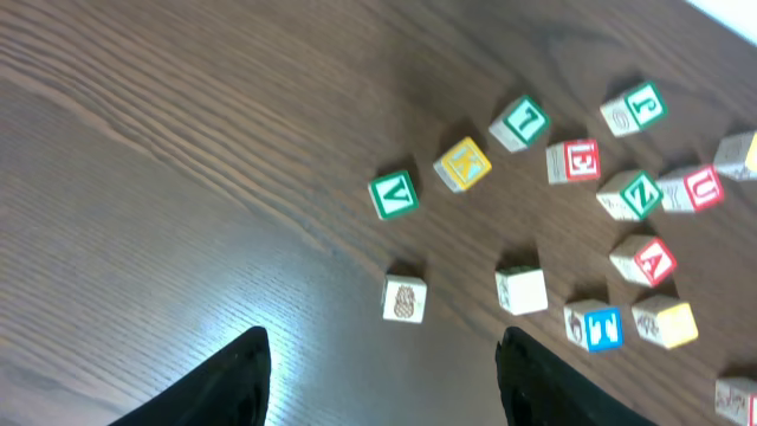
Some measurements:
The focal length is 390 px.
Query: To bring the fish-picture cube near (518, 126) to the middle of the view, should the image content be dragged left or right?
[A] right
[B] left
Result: [B]
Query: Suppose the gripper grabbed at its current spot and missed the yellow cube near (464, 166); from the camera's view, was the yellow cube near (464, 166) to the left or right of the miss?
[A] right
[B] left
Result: [A]
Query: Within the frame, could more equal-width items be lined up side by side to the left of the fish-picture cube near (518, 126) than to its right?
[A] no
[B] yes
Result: [B]
